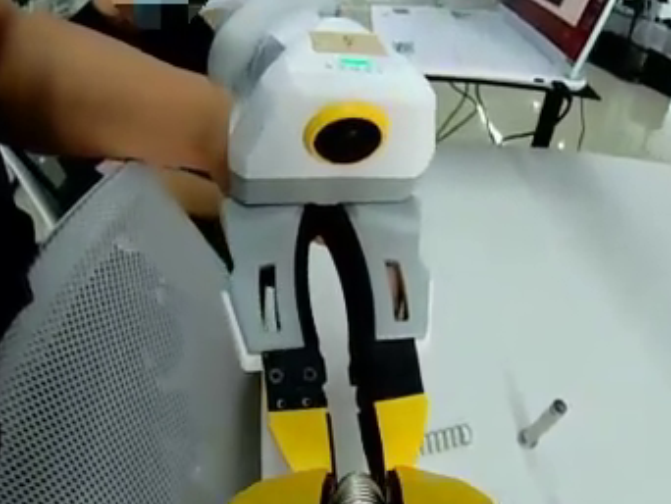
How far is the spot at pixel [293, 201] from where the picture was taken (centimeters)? 16.6
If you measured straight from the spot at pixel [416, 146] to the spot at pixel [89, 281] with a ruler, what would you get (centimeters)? 18.6
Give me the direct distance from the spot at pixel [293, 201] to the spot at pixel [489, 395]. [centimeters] 23.1
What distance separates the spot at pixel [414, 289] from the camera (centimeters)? 16.6
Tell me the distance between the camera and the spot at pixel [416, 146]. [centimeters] 14.7
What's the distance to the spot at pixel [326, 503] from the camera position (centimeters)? 8.9
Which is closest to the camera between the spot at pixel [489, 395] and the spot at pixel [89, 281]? spot at pixel [89, 281]
